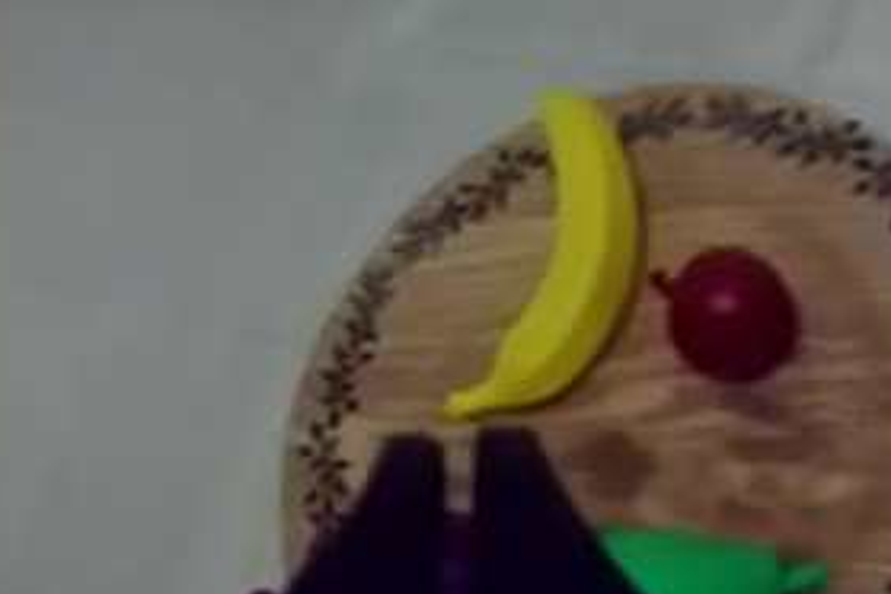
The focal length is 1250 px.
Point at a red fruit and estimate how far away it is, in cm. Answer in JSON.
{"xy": [732, 308], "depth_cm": 44.3}
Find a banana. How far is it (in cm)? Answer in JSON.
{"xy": [563, 330], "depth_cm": 48.2}
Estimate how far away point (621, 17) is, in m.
0.59
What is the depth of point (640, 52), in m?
0.57
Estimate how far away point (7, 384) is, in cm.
65.1
